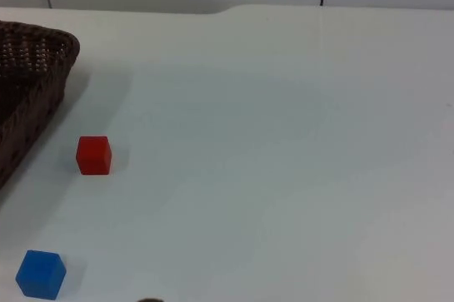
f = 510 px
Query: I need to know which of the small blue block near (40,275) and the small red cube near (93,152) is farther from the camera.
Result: small red cube
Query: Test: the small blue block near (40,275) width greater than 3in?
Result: no
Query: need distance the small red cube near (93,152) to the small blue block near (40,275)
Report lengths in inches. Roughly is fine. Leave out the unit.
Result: 6
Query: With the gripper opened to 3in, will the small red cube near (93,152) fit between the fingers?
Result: yes
